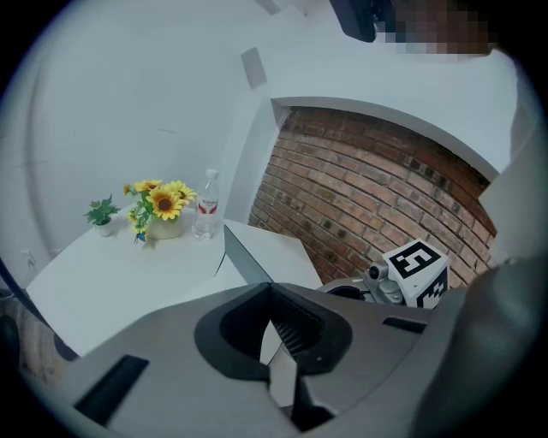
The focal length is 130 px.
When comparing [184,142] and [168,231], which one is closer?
[168,231]

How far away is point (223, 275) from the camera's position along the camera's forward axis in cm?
31.5

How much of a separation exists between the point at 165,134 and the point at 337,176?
2.815ft

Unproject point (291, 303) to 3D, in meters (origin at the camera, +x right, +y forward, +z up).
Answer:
(0.014, 0.078, -0.057)

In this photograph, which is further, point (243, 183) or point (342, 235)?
point (243, 183)

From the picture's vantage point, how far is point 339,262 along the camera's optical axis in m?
0.55

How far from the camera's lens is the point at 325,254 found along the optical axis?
1.953 feet

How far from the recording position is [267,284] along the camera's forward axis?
105mm

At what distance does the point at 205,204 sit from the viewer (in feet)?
1.09

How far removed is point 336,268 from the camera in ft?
1.85

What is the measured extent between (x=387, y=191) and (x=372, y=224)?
0.15 metres

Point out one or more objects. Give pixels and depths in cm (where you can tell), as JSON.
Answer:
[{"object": "brick wall", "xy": [360, 188], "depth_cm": 48.4}, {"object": "small green plant", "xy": [103, 214]}, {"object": "water bottle", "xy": [205, 205]}]

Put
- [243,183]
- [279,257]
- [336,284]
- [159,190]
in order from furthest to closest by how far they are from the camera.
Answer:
1. [243,183]
2. [279,257]
3. [159,190]
4. [336,284]

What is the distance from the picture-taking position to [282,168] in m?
0.74

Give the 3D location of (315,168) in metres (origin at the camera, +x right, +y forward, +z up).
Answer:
(0.222, 0.611, 0.252)

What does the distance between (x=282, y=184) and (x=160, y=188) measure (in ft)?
1.98

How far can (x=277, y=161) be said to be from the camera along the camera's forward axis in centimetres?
75.6

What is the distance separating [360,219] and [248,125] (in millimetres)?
736
